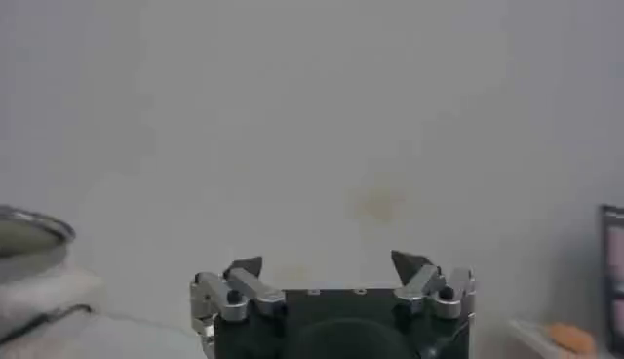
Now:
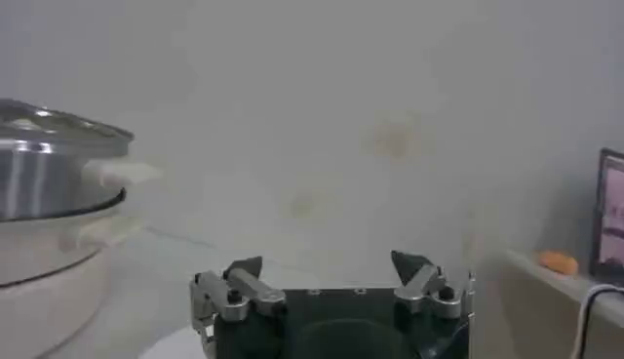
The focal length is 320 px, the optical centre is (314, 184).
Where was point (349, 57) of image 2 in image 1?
[323, 122]
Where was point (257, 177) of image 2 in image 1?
[231, 251]
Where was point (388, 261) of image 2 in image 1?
hidden
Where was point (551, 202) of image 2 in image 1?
[552, 263]
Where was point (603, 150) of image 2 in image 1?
[602, 206]
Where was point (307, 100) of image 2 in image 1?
[282, 168]
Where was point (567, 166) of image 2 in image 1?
[565, 223]
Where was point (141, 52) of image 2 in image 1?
[110, 126]
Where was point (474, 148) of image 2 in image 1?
[462, 210]
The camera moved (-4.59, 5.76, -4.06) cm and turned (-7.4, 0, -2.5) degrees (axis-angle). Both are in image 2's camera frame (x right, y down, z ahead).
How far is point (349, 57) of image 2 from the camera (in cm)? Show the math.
Same point in image 1: (323, 122)
Lens distortion: small
Without the rotation = (323, 122) rotated by (7.4, 0, 2.5) degrees = (327, 78)
Shift in x = 327 − 349 = -22 px
Pixels from centre = 327 − 314 = 13 px
Depth = (focal length × move right − pixels from centre × move ahead) / shift = (320 × (-4.59) − 13 × (-4.06)) / (-22) = (-1468.8 − (-52.78)) / (-22) = -1416.02 / (-22) = 64.4 cm
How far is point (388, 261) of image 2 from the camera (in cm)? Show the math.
Same point in image 1: hidden, so can't triangulate
Depth by eye ≈ 69.9 cm
